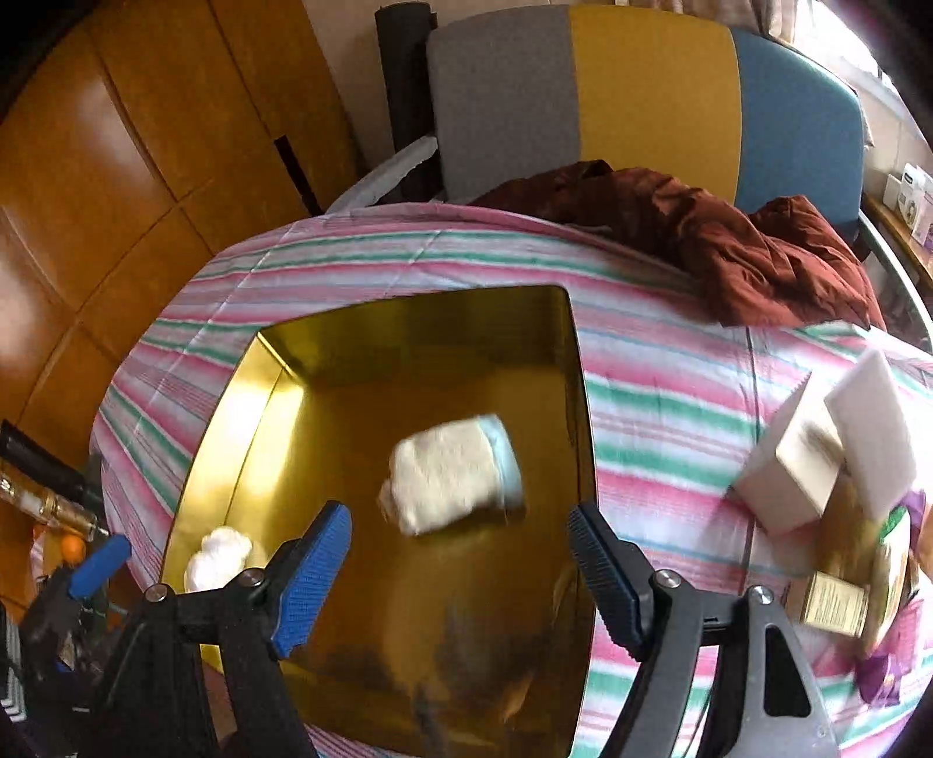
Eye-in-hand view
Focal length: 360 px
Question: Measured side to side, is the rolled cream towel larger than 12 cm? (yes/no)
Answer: no

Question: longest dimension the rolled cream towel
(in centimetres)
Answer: 7.6

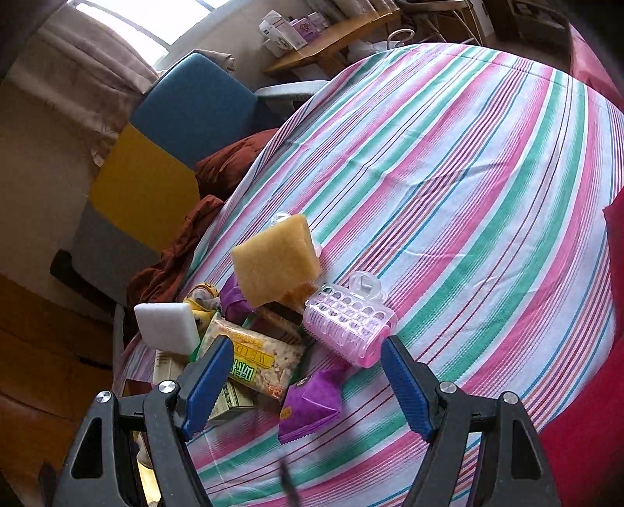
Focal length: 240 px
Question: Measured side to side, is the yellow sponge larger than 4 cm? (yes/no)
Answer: yes

